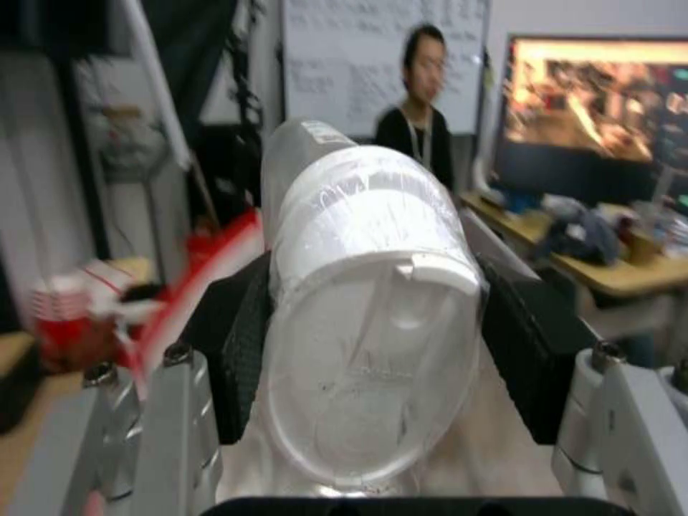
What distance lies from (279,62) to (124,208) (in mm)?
1313

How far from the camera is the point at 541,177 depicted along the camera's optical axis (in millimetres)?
1173

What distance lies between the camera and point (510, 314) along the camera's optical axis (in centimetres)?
9.8

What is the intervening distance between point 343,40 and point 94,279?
6.299 ft

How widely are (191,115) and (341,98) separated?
1.59 m

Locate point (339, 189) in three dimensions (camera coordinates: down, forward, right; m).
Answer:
(-0.017, 0.107, -0.001)

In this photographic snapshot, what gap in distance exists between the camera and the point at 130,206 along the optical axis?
4.988 ft

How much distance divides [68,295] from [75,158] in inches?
12.54

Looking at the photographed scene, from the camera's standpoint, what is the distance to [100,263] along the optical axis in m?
1.15

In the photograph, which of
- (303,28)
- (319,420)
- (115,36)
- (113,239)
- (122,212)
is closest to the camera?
(319,420)

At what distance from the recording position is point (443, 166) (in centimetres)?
189.3

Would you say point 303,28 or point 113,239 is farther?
point 303,28

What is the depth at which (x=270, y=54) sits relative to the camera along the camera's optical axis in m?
2.36

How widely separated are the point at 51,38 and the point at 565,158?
141.3 centimetres

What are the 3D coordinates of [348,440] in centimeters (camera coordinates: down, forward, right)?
(4.3, 11.1, 0.1)

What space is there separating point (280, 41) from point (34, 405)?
2.18m

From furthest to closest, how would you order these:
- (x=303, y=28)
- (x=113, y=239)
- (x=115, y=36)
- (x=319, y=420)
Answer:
(x=303, y=28) > (x=113, y=239) > (x=115, y=36) > (x=319, y=420)

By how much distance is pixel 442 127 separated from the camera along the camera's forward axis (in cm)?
183.1

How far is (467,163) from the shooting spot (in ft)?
10.29

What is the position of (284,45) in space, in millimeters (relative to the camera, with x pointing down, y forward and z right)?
(-1084, 2303, -395)

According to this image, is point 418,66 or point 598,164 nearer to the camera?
point 598,164

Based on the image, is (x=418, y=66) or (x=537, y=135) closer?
(x=537, y=135)

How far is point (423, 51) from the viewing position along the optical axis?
1558 millimetres
